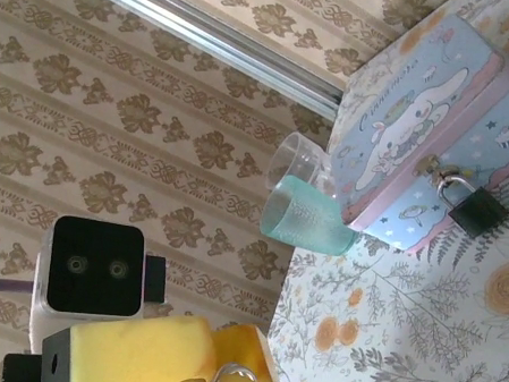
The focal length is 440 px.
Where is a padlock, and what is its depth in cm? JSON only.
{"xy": [478, 212], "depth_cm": 34.0}
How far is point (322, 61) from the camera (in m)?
0.742
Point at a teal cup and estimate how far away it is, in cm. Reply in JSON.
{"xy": [299, 217], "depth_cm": 48.9}
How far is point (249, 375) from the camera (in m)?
0.106
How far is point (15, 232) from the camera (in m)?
0.629
